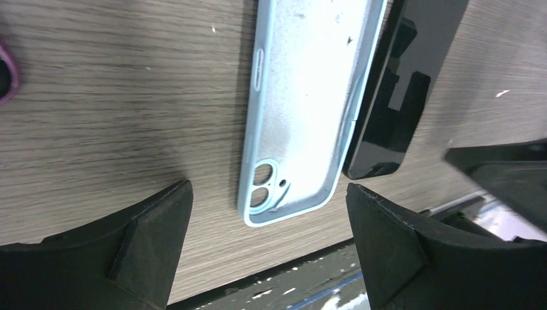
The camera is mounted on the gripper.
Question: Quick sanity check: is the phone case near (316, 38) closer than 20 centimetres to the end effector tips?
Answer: yes

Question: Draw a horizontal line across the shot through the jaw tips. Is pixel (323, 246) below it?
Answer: yes

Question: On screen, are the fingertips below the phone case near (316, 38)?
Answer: yes

